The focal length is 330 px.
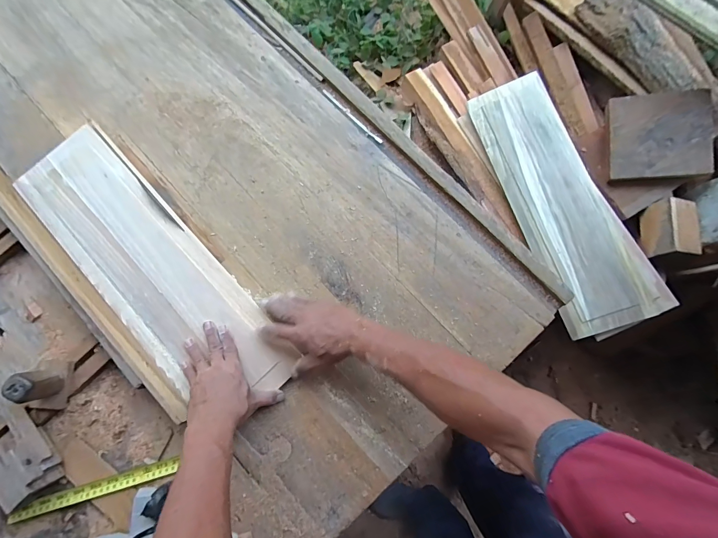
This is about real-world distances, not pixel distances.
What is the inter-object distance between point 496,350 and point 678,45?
3.149 feet

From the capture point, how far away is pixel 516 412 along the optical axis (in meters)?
0.31

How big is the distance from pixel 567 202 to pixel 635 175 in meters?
0.16

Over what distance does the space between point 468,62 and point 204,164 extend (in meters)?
0.75

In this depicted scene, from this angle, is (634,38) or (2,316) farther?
(634,38)

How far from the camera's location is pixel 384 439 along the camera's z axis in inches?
20.73

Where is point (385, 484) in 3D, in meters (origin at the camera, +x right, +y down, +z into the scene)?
(0.041, 0.332, 0.514)

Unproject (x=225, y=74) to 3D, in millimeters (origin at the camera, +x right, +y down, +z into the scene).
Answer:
(-260, -380, 654)

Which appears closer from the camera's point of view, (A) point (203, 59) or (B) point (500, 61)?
(A) point (203, 59)

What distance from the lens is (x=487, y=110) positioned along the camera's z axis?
0.81 m

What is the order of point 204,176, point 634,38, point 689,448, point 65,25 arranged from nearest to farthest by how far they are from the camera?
point 204,176
point 65,25
point 634,38
point 689,448

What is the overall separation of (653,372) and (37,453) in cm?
177.1

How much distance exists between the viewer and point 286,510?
20.09 inches

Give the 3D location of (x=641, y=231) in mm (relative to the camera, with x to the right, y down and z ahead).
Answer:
(651, -86, 769)

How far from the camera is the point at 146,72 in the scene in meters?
0.66

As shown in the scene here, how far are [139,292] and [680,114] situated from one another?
3.749 feet

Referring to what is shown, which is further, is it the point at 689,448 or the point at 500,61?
the point at 689,448

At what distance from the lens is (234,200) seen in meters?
0.60

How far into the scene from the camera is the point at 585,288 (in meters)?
0.71

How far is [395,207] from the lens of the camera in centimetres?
59.3

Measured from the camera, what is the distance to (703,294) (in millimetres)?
998

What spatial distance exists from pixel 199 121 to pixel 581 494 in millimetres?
750

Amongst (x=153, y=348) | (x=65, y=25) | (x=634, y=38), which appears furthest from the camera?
(x=634, y=38)
